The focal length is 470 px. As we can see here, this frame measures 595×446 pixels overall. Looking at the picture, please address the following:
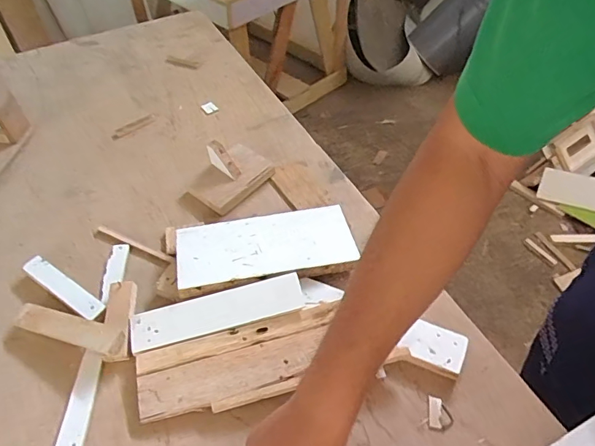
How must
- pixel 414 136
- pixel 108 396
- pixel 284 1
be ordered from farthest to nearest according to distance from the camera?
pixel 414 136 → pixel 284 1 → pixel 108 396

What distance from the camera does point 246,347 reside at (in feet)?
1.696

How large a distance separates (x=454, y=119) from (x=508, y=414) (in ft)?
1.038

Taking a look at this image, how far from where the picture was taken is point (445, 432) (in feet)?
1.570

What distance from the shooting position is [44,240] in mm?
659

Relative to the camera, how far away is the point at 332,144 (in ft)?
6.330

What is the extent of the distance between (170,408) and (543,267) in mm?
1370

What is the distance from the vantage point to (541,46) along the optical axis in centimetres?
28.8

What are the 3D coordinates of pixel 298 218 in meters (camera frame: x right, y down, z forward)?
(0.001, -0.006, 0.633)

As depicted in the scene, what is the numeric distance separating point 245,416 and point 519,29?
42.8 centimetres

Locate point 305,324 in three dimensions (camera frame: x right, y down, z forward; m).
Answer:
(0.009, 0.113, 0.526)

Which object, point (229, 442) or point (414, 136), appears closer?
point (229, 442)

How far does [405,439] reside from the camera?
0.472 metres

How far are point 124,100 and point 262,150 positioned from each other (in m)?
0.305

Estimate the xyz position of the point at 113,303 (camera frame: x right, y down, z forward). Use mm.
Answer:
(-219, 96, 561)

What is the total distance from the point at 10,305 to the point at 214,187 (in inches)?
11.89

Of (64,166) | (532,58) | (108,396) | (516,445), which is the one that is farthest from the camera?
(64,166)

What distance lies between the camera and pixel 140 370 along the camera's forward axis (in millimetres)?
515

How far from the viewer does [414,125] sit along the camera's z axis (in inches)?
78.65

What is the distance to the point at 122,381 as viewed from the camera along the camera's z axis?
0.523 metres

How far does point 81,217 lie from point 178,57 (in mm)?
435

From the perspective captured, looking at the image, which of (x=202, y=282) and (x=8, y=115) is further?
(x=8, y=115)

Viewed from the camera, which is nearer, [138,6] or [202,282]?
[202,282]
